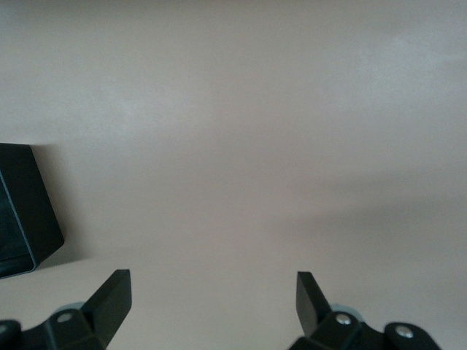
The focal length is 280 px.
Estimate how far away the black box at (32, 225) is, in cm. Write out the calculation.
Physical size ≈ 23.3 cm
Endpoints: (32, 152), (32, 270)
Size in the image = 270 - 152 = 118 px
Depth = focal length × physical size / size in the image = 280 × 23.3 / 118 = 55.3 cm
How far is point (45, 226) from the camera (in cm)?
55.1
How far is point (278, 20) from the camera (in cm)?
52.6
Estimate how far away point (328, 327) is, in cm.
10.1
